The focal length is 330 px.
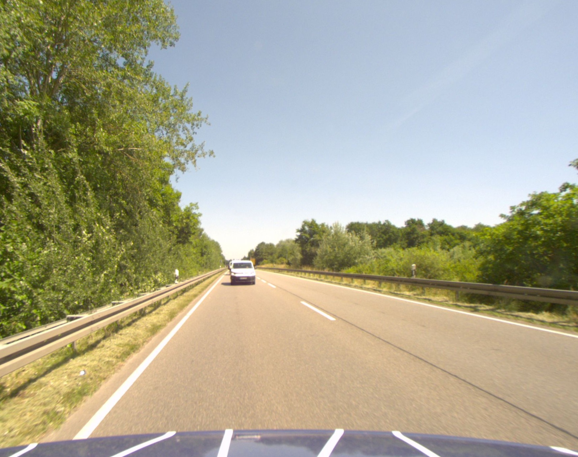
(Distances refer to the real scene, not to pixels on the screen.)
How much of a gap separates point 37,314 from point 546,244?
50.8 feet

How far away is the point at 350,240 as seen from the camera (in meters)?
43.3

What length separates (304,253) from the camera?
53.4 metres

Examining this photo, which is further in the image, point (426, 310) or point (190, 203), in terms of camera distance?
point (190, 203)

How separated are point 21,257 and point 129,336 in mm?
2903

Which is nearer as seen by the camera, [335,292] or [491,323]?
[491,323]

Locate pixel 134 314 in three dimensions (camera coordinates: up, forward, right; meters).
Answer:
(-1.92, 6.77, -3.52)

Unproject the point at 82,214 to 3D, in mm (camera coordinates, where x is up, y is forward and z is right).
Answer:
(527, 10177, -7069)

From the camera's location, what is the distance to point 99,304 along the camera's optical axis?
28.4 ft

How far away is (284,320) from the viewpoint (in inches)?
361

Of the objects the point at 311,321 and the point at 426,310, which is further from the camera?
the point at 426,310

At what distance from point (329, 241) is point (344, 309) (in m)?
39.1

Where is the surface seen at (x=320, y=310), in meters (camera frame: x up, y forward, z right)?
(-2.76, 11.07, 0.95)

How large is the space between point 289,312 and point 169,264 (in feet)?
33.8

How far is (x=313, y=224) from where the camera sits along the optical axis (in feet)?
174

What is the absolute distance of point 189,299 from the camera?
14264 mm

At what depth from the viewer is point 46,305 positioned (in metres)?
6.16

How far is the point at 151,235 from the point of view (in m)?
18.1

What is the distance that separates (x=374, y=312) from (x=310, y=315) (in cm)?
206

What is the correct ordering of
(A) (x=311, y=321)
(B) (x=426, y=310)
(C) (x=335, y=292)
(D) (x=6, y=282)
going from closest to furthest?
(D) (x=6, y=282), (A) (x=311, y=321), (B) (x=426, y=310), (C) (x=335, y=292)

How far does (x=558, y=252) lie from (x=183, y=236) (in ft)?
89.3

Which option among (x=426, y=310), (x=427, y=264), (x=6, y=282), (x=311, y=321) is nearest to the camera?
(x=6, y=282)

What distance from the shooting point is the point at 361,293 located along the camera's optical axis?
16.5 meters
